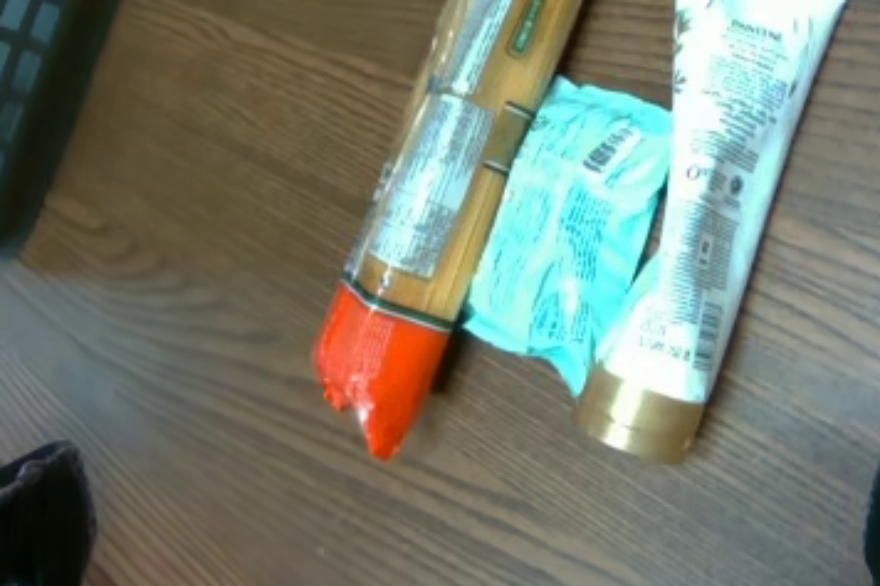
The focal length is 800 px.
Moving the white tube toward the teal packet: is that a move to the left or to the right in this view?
Left.
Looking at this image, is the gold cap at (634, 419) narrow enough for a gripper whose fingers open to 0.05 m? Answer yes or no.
Yes.
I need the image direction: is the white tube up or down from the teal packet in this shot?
Up.
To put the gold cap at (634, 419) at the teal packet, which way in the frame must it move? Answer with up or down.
Up.
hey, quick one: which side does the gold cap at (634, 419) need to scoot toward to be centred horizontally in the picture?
Left.
